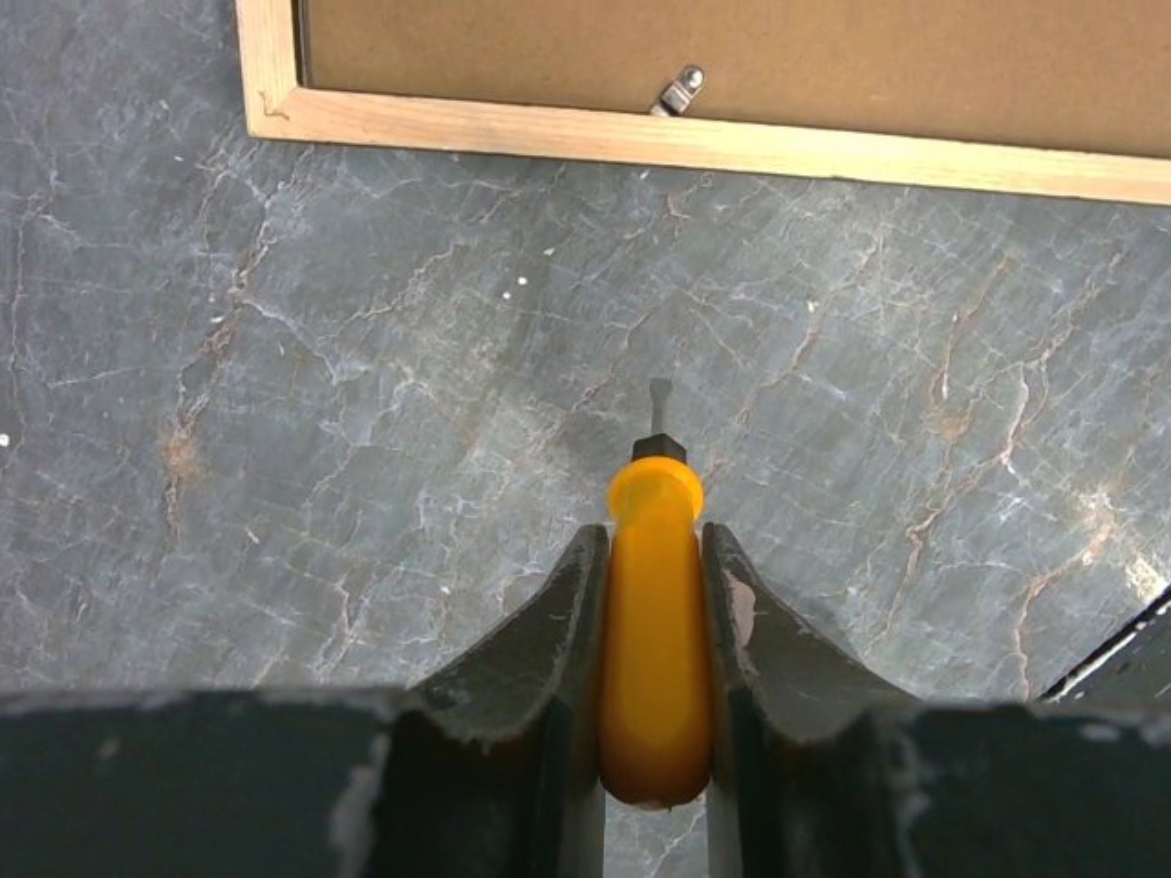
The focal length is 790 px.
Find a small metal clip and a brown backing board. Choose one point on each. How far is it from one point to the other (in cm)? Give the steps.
Small metal clip: at (685, 86), depth ≈ 25.0 cm
Brown backing board: at (1056, 74), depth ≈ 26.5 cm
Offset across the image ≈ 12.6 cm
Depth offset = 26.5 - 25.0 = 1.5 cm
Straight-line distance = sqrt(offset across the image^2 + depth offset^2) = sqrt(12.6^2 + 1.5^2) = 12.7 cm
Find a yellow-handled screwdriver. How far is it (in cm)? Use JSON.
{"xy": [657, 714], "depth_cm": 10.1}
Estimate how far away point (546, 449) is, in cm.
29.3
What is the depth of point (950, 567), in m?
0.33
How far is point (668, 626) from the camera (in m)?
0.12
